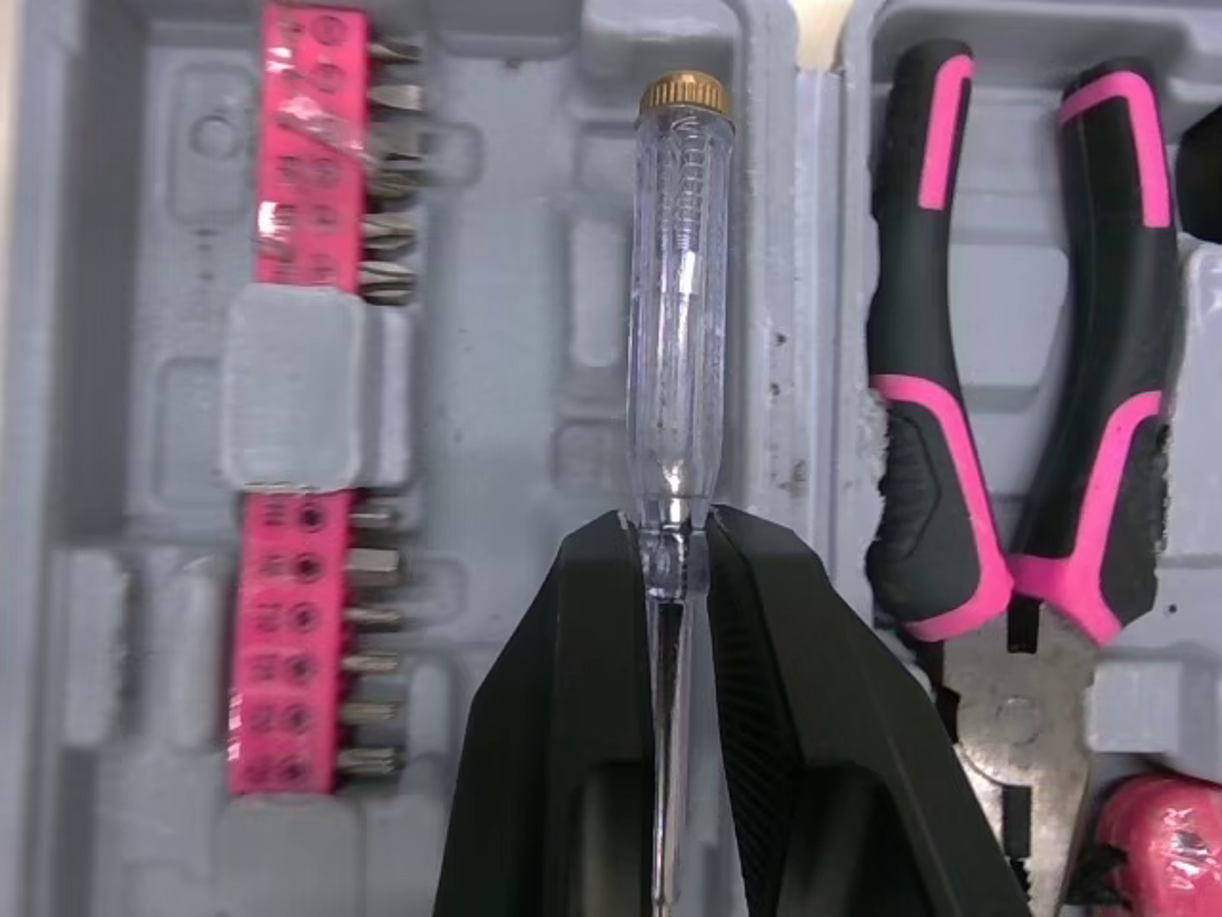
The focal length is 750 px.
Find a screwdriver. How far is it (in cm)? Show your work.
Pixel: (684, 132)
Edges: (634, 492), (711, 494)
Apparent span = sqrt((711 - 634)**2 + (494 - 492)**2) = 77 px
Actual span ~ 1.1 cm
Distance from the camera = focal length * actual span / apparent span = 750 * 1.1 / 77 = 10.7 cm
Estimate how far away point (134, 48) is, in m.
0.12
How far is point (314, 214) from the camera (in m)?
0.12
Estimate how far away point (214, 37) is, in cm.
12.6
